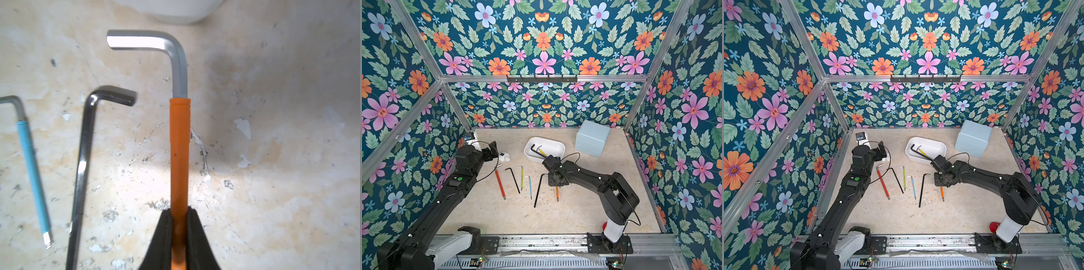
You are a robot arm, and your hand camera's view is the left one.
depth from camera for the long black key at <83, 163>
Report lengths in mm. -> 139
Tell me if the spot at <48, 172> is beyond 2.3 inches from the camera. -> yes
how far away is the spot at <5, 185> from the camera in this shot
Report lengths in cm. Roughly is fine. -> 15
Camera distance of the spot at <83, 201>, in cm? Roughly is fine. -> 15
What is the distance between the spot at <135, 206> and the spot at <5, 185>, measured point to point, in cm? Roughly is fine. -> 14
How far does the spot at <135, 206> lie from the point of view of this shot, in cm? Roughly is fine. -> 14
